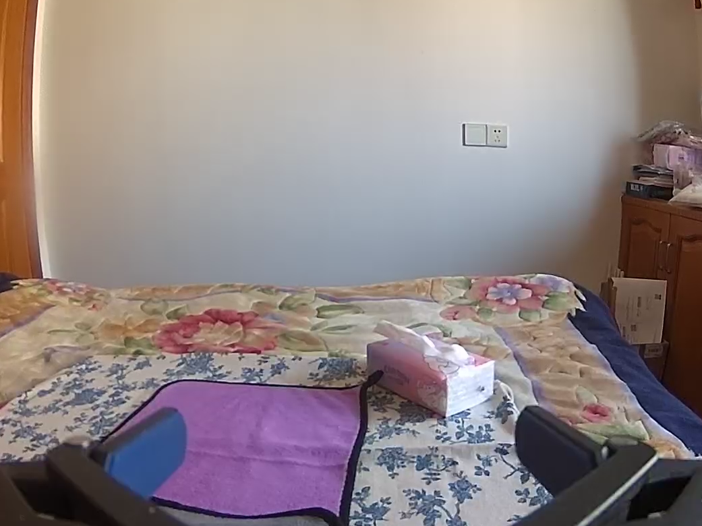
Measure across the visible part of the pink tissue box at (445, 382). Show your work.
Real span: about 17.6 cm
Endpoints: (367, 369), (492, 391)
Apparent span = sqrt((492 - 367)^2 + (391 - 369)^2) = 127 px
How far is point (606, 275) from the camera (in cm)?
192.5
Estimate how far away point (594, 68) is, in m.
1.717
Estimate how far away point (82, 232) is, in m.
2.034
